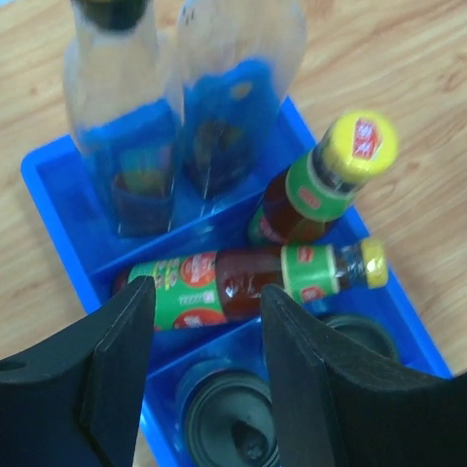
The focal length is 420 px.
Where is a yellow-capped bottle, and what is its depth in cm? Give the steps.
Pixel: (310, 194)
Edges: (298, 160), (346, 208)
Size in pixels = sqrt((346 - 298)^2 + (208 - 160)^2) = 68 px
True size: about 3.7 cm
Distance = focal length * true size / size in pixels = 420 * 3.7 / 68 = 22.9 cm
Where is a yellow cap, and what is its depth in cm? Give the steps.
Pixel: (359, 155)
Edges: (339, 174), (383, 116)
Size in pixels = sqrt((383 - 339)^2 + (174 - 116)^2) = 73 px
True size: about 3.3 cm
Distance = focal length * true size / size in pixels = 420 * 3.3 / 73 = 19.0 cm
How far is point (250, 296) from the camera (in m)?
0.278
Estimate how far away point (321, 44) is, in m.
0.427
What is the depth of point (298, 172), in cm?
23.4
